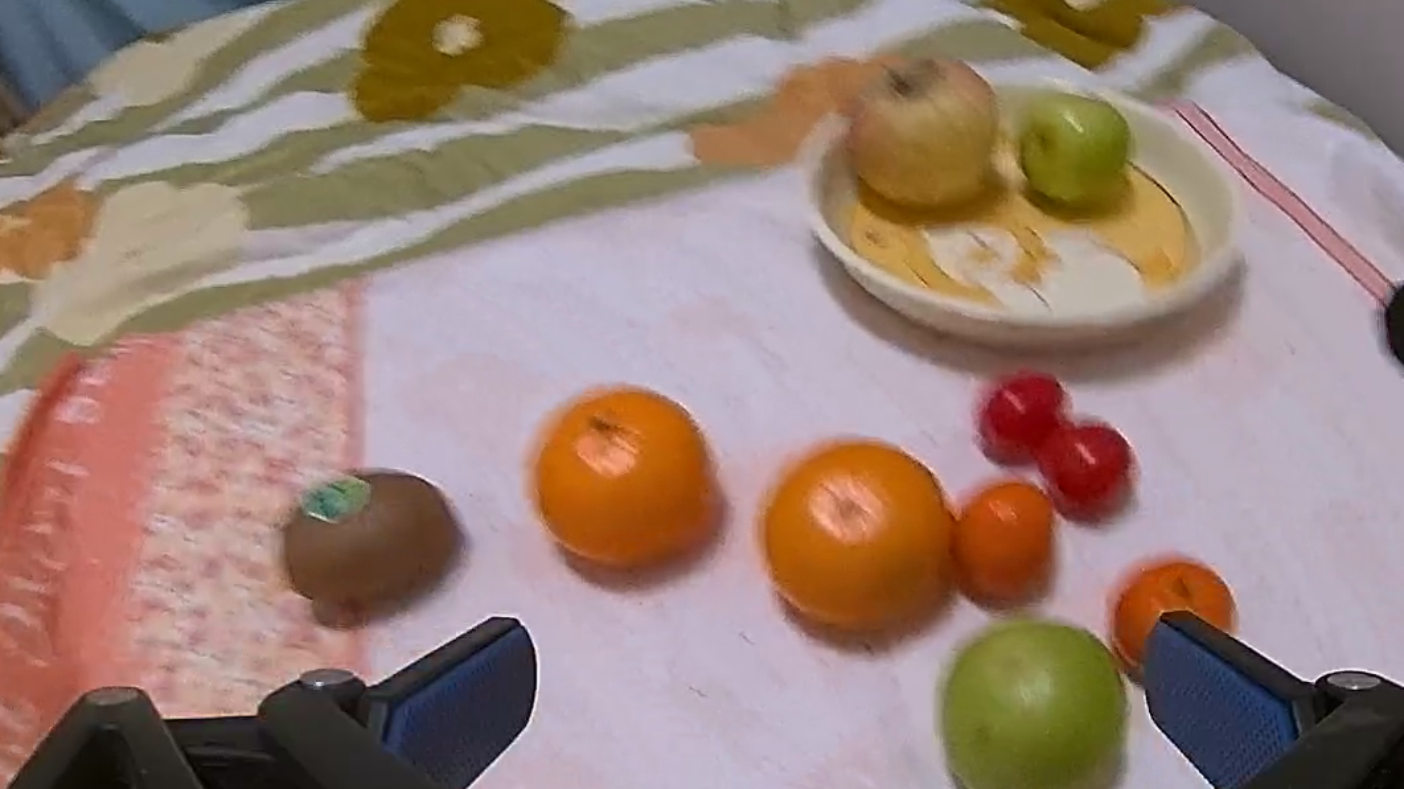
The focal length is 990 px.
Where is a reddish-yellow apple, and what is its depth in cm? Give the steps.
Position in the image: (926, 130)
Edges: (851, 124), (995, 143)
Apparent span = √((995 - 851)² + (143 - 124)²) = 145 px
True span ≈ 6.4 cm
Distance from the camera = focal length × true span / apparent span = 990 × 6.4 / 145 = 43.7 cm
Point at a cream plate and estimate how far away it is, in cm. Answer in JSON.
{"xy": [1197, 279], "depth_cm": 37.0}
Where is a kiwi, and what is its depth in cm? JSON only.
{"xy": [370, 543], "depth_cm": 29.6}
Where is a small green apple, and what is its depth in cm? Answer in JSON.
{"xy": [1074, 147], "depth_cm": 42.6}
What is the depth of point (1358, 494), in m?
0.33
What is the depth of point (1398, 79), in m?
0.97
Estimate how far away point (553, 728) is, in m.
0.28
